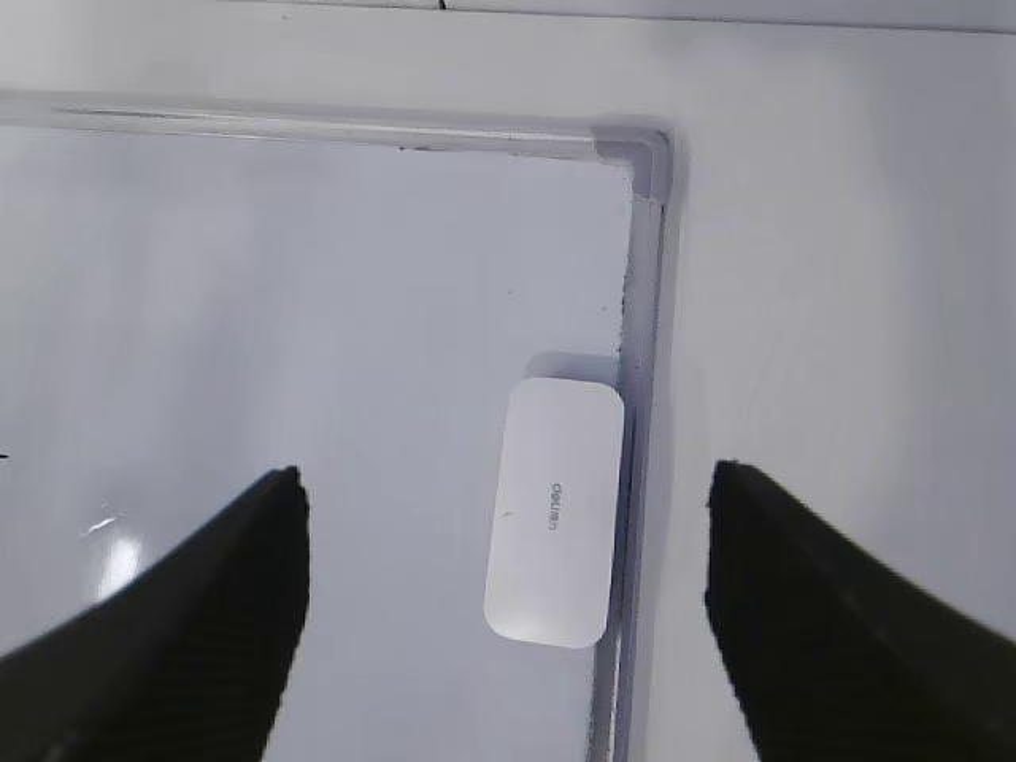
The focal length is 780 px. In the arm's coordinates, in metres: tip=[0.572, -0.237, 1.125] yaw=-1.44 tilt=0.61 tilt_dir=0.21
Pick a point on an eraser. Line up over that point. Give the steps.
Eraser: pixel (554, 511)
Going straight down, the gripper lands at: (523, 503)
Offset right in the picture: about 0.016 m
Offset up in the picture: about -0.004 m
Picture right, in the arm's axes = (cos(yaw), sin(yaw)) = (cos(-1.44), sin(-1.44)) = (0.130, -0.991)
Picture up, in the arm's axes = (-sin(yaw), cos(yaw)) = (0.991, 0.130)
Move = offset right * picture right + offset up * picture up = 0.016 * (0.130, -0.991) + (-0.004) * (0.991, 0.130) = (-0.002, -0.016) m
New position = tip + move = (0.572, -0.237) + (-0.002, -0.016) = (0.570, -0.253) m
Length of the move = sqrt((-0.002)^2 + (-0.016)^2) = 0.016 m
Already lined up (within 0.02 m)? 0.016 < 0.02, so yes
